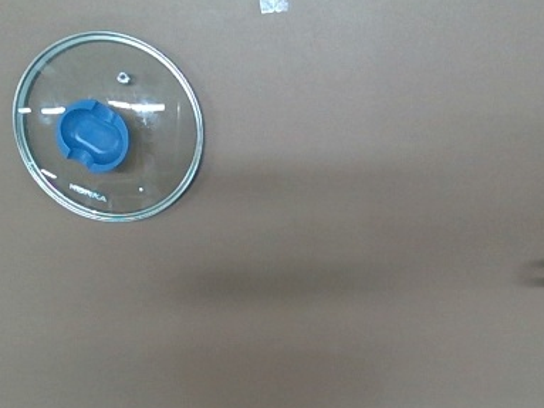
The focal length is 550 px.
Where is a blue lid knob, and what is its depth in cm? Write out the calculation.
Pixel: (93, 137)
Edges: (59, 118), (126, 153)
Size in pixels = sqrt((126 - 59)^2 + (153 - 118)^2) = 76 px
Physical size: about 6.1 cm
Depth = focal length * physical size / size in pixels = 550 * 6.1 / 76 = 44.1 cm
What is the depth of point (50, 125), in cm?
50.1
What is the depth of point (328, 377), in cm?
59.4
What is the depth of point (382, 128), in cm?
50.8
